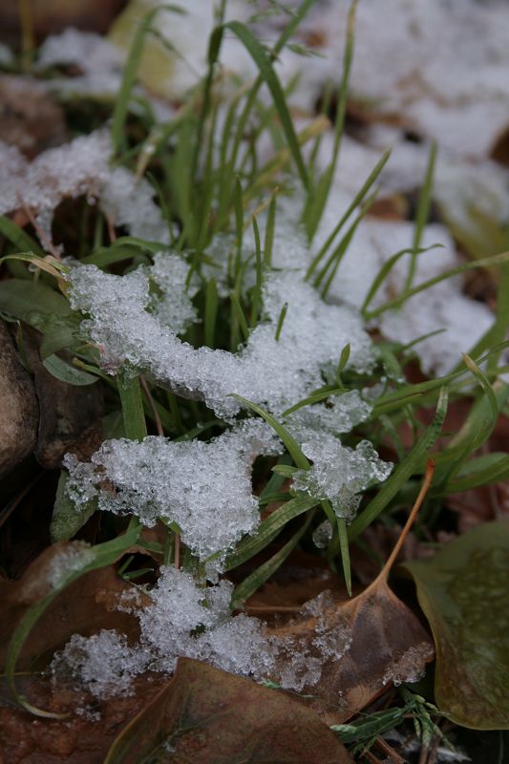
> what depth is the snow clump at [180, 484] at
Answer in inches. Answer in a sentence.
From the lens, the snow clump at [180, 484] is about 9.7 inches away.
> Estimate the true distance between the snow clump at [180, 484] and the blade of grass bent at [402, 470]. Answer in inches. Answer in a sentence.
Going straight from the snow clump at [180, 484] to the blade of grass bent at [402, 470] covers 2.1 inches.
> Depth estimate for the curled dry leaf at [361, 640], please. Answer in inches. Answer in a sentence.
From the viewpoint of this photo, the curled dry leaf at [361, 640] is 9.8 inches away.
